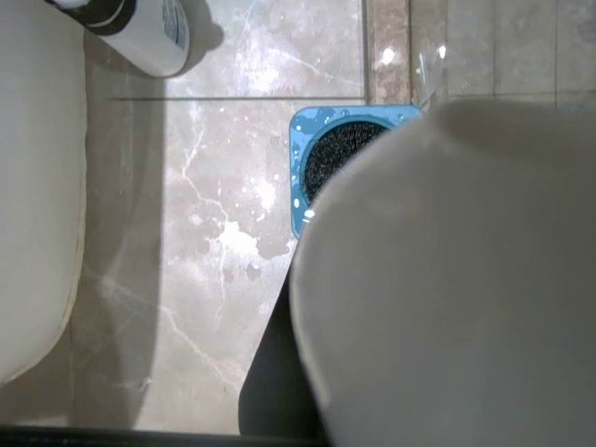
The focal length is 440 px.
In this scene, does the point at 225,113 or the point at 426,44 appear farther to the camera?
the point at 225,113

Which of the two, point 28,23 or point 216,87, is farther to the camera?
point 216,87

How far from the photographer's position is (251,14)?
1.581 feet

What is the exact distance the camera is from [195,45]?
486 mm

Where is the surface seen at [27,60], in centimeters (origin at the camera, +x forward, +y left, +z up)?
(40.7, 23.8, 14.4)

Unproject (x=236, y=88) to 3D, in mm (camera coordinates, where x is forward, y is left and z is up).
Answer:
(487, 66, 147)

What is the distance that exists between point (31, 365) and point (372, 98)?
18.32 inches

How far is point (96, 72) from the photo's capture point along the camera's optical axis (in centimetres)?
49.2

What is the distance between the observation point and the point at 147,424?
1.688 ft

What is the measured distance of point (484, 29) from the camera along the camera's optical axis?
0.447 m

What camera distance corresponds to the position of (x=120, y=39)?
1.222 ft

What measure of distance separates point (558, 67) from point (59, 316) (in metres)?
0.598

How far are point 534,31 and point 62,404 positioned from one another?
26.15 inches

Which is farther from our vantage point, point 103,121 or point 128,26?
point 103,121

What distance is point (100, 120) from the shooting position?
49.5 cm

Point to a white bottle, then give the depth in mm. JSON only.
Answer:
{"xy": [151, 18], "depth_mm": 382}

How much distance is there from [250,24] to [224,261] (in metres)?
0.260

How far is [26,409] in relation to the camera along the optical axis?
526mm
